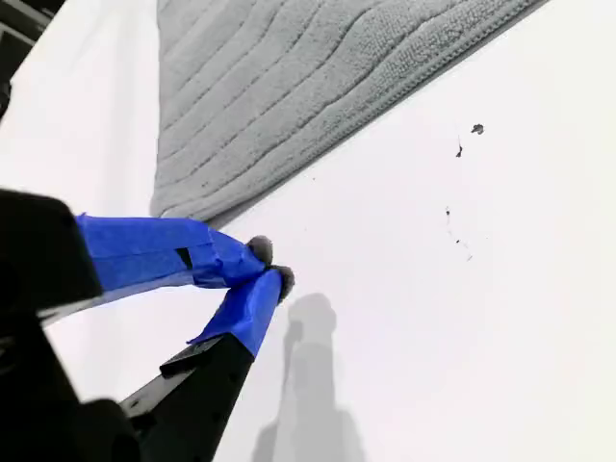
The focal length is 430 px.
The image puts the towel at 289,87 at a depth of 20.3 cm.
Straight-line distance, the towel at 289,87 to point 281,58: 2.0 cm.
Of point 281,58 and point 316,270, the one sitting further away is point 281,58.
